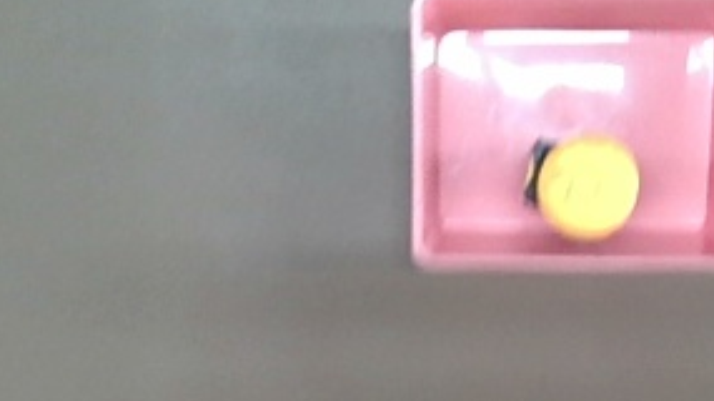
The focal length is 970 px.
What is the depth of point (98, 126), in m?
0.454
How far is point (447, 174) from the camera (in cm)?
45.5
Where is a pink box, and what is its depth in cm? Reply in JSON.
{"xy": [665, 68], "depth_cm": 44.3}
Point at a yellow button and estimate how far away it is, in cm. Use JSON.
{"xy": [587, 176], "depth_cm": 37.3}
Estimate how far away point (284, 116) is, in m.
0.452
